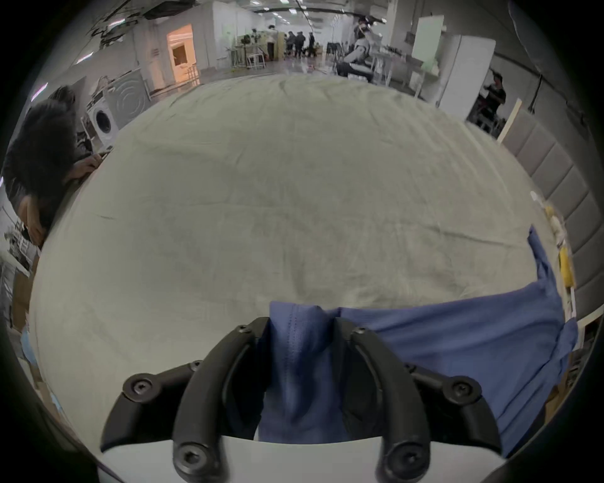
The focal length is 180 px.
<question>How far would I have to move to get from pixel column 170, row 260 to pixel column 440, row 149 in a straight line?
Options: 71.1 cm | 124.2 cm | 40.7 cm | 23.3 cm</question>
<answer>40.7 cm</answer>
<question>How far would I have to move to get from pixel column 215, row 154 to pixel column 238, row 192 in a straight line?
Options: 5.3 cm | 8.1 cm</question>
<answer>8.1 cm</answer>
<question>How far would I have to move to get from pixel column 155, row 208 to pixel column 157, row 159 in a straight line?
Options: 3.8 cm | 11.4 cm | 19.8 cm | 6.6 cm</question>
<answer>11.4 cm</answer>
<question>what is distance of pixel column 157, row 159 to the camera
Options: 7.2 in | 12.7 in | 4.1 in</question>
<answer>7.2 in</answer>
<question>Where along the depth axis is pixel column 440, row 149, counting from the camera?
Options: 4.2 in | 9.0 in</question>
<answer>9.0 in</answer>
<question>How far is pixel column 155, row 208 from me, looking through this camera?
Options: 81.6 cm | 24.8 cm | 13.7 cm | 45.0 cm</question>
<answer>13.7 cm</answer>
